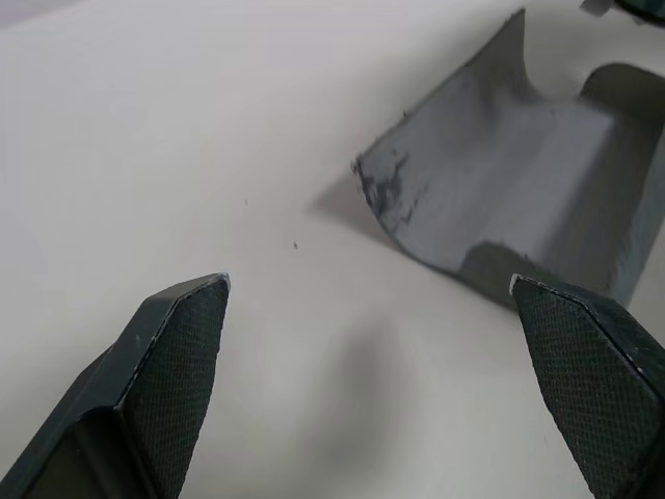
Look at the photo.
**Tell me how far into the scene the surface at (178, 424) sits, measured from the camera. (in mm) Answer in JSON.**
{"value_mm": 69}

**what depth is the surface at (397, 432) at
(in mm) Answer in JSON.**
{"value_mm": 135}

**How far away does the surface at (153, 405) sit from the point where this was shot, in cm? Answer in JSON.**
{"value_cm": 6}

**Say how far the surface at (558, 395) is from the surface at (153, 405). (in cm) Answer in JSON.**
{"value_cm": 8}

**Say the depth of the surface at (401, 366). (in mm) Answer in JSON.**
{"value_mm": 150}

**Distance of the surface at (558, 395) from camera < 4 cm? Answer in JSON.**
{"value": false}

